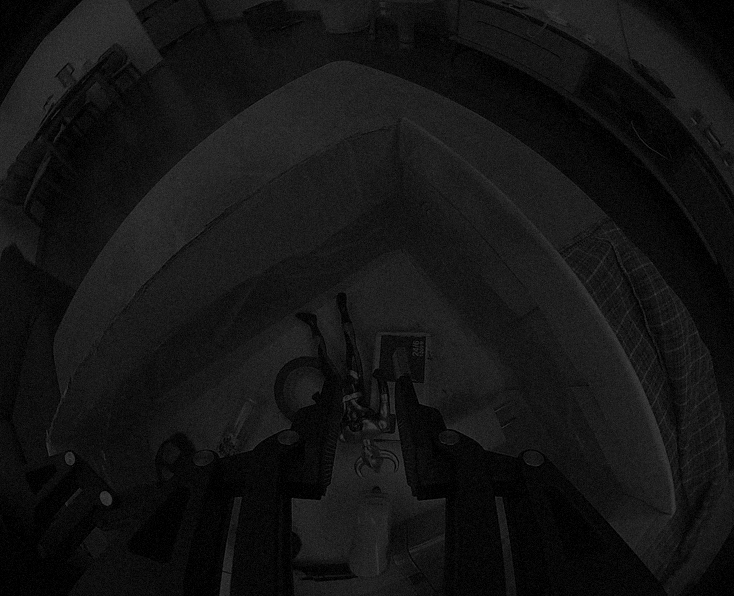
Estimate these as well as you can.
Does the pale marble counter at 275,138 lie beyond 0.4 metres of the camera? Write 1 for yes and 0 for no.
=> 0
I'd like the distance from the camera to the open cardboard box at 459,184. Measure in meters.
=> About 0.091 metres
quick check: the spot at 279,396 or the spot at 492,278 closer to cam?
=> The spot at 492,278
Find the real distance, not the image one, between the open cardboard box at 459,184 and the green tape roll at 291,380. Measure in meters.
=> About 0.157 metres
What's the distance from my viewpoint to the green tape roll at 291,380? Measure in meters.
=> About 0.185 metres
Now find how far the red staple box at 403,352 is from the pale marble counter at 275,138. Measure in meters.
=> About 0.268 metres
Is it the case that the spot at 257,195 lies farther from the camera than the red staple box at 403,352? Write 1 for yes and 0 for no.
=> 0
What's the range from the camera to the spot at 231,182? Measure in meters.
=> About 0.251 metres
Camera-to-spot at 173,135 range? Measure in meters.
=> About 1.073 metres
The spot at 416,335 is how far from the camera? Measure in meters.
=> About 0.175 metres
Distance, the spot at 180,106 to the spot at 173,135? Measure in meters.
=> About 0.421 metres
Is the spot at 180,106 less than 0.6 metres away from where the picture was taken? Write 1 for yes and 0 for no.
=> 0
